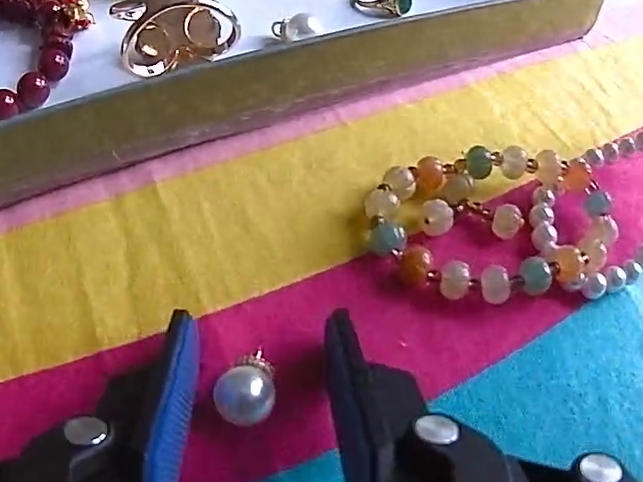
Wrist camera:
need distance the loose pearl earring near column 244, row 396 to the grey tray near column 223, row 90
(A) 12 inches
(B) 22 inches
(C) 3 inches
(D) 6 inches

(C) 3 inches

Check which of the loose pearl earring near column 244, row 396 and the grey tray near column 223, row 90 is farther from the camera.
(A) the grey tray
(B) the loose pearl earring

(A) the grey tray

